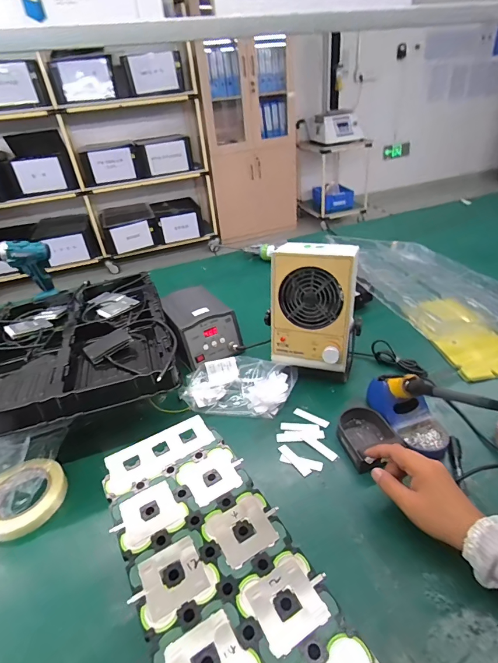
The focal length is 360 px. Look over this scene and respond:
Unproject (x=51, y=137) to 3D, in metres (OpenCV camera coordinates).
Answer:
(-1.265, -1.247, 2.314)

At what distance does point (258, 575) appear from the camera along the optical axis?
0.30 metres

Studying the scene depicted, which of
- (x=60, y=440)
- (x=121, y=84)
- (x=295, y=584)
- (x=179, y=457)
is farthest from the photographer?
(x=121, y=84)

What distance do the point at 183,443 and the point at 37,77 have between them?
2.55 metres

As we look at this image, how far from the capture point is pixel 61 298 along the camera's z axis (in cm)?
95.2

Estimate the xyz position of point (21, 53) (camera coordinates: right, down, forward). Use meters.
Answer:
(-1.288, -1.576, 2.046)

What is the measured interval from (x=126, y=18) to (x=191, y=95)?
2.24 m

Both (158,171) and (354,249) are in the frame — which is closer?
(354,249)

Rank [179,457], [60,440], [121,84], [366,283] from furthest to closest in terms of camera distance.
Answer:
[121,84] > [366,283] > [60,440] > [179,457]

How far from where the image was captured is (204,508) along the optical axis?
36.1 centimetres

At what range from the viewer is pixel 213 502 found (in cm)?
36.5

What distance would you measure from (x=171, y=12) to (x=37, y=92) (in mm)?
2271

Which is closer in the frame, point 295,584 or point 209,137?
point 295,584

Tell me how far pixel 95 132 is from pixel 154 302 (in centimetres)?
219.0

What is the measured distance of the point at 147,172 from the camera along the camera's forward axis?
254.4cm

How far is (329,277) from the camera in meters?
0.60

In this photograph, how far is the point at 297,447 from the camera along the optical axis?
0.58 metres

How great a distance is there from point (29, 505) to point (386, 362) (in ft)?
2.14

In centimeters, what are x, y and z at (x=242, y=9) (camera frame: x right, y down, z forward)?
(-0.8, -40.3, 45.1)

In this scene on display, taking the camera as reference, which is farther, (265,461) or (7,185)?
(7,185)

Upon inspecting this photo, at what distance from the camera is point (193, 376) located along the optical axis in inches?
28.06

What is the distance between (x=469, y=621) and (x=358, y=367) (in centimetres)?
41.0

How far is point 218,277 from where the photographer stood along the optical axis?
1.17 metres
